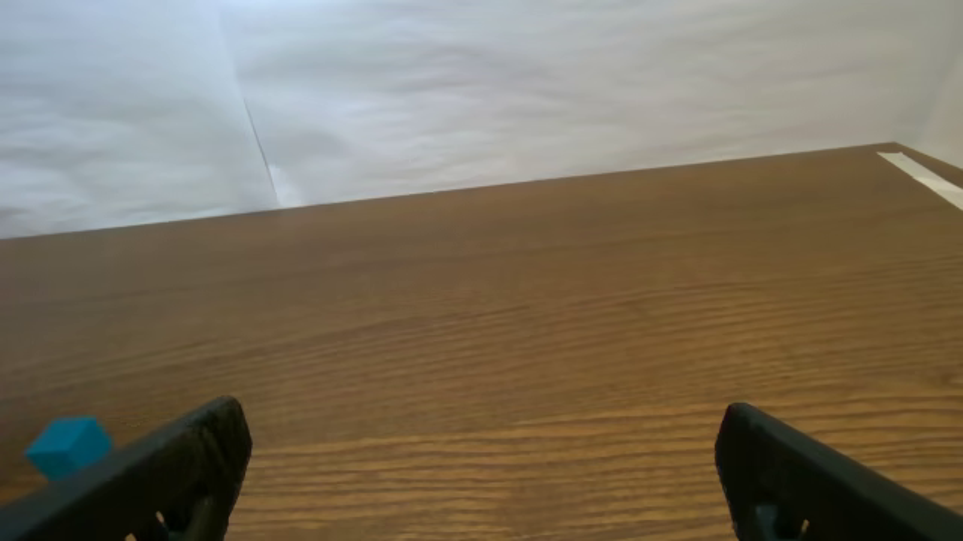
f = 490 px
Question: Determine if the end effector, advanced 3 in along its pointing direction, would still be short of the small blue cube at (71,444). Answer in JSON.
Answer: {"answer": true}

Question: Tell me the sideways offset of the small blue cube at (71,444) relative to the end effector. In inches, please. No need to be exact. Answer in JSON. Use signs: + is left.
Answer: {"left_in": 10}

